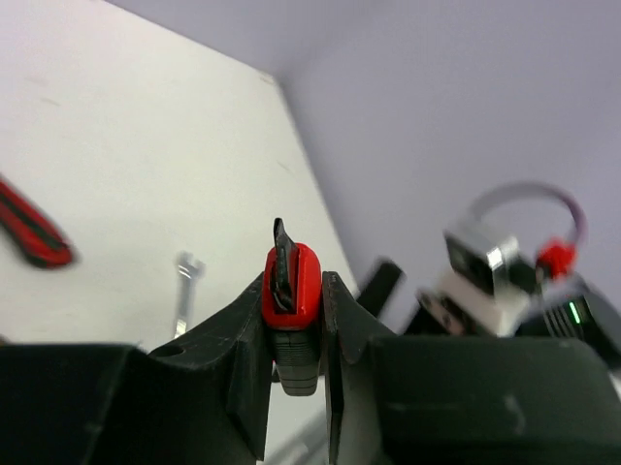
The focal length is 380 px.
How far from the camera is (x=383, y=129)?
83.1cm

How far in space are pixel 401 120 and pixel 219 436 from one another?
0.821m

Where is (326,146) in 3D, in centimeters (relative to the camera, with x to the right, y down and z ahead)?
(3.2, -21.8, 90.7)

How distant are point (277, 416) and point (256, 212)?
328 millimetres

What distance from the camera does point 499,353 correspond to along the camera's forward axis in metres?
0.033

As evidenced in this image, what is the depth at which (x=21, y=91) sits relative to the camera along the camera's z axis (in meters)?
0.418

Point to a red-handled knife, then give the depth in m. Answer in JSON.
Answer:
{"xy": [292, 279], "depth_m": 0.118}

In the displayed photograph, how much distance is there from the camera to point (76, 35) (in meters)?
0.507

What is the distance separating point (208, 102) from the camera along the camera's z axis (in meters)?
0.683

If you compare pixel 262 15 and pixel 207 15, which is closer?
pixel 207 15

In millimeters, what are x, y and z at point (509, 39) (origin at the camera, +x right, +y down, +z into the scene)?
(366, -370, 696)

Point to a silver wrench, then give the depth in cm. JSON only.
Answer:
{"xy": [184, 291], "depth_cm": 47.9}

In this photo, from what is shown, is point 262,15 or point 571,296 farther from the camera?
point 262,15

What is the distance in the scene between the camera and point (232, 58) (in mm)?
805

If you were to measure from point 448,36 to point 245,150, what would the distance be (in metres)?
0.468

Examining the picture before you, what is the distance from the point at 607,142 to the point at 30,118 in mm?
826

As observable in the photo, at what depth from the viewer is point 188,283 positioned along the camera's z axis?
48.8 cm

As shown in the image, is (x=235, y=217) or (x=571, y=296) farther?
(x=235, y=217)

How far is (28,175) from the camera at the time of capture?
15.26 inches
